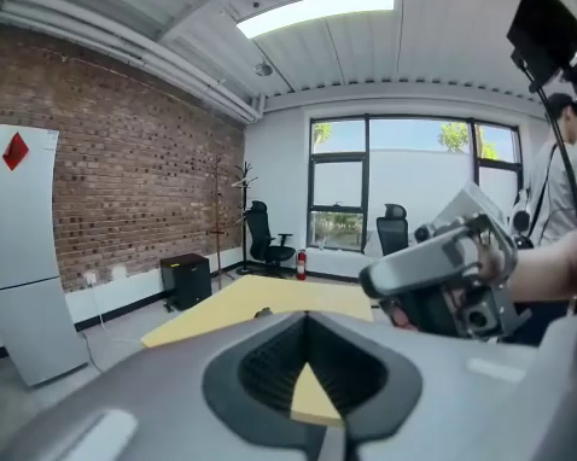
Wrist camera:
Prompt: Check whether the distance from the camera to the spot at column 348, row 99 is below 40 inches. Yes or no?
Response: no

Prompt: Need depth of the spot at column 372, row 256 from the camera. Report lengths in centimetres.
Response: 248.1

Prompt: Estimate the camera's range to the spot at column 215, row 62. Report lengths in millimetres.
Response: 1686

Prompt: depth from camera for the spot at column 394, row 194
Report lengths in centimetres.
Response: 237.3

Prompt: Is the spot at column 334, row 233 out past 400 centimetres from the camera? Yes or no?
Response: no

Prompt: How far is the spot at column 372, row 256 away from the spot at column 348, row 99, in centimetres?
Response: 233.8

